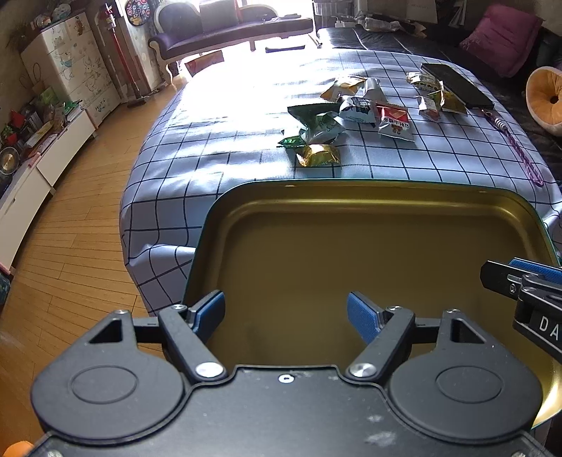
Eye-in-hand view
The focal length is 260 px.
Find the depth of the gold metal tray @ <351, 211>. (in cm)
Around 22.6 cm

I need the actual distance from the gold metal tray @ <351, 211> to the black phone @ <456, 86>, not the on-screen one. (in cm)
Around 37.7 cm

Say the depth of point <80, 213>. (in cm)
Around 120.9 cm

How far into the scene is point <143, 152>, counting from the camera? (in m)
Around 0.347 m

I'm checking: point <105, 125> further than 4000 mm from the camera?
No

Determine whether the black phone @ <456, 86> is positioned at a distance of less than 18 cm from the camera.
No

